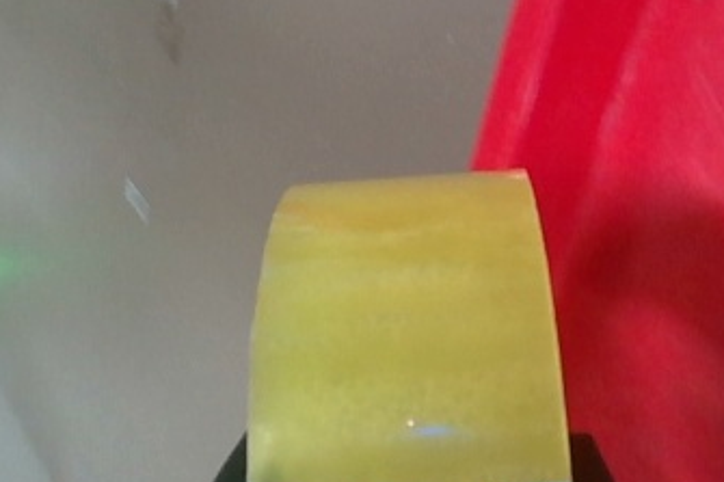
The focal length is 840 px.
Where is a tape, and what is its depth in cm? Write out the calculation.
Pixel: (409, 467)
Edges: (250, 435), (565, 426)
Apparent span = sqrt((565 - 250)**2 + (435 - 426)**2) = 315 px
Real span ~ 4.8 cm
Depth = focal length * real span / apparent span = 840 * 4.8 / 315 = 12.8 cm
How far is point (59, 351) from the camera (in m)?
0.617
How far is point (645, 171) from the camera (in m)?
0.240
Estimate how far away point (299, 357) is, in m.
0.133
